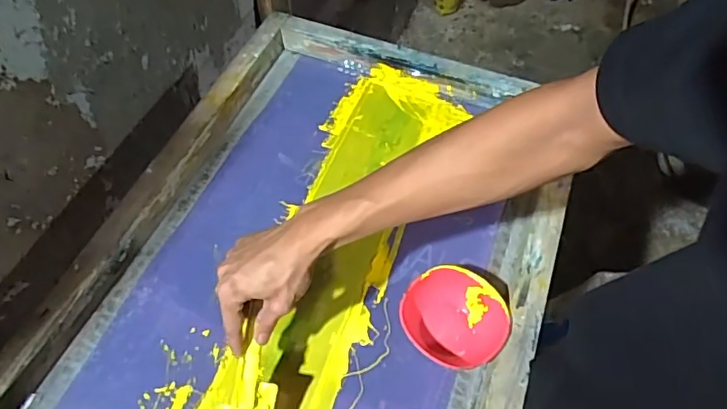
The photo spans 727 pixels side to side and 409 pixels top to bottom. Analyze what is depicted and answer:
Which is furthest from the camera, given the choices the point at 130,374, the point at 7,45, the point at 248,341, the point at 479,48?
the point at 479,48

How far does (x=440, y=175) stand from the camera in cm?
45.2

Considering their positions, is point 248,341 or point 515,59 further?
point 515,59

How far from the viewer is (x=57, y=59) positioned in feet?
2.495

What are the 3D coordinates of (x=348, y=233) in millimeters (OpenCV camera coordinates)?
(-13, 25, 478)

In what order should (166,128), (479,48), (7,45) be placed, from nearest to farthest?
(7,45) < (166,128) < (479,48)

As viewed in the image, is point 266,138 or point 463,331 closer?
point 463,331

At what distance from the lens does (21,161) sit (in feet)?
2.515

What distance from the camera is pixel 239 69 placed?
81.9 centimetres

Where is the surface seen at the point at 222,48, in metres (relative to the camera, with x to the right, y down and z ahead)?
(-0.314, -0.348, 1.196)

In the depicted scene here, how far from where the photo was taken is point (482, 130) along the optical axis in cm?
44.4

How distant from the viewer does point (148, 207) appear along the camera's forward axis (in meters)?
0.684

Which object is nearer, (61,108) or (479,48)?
(61,108)

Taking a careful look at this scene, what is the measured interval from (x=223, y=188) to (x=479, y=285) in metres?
0.362

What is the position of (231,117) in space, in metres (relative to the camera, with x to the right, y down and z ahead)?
(-0.198, -0.130, 0.803)

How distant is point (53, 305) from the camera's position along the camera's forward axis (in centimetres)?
60.1

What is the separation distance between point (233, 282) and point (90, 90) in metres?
0.544

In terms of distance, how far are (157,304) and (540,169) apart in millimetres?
465

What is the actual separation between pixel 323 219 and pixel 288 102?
0.403 meters

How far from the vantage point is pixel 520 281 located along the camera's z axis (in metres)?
0.650

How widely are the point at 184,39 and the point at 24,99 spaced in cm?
37.2

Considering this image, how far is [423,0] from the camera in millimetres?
2603

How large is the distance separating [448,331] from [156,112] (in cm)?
72.6
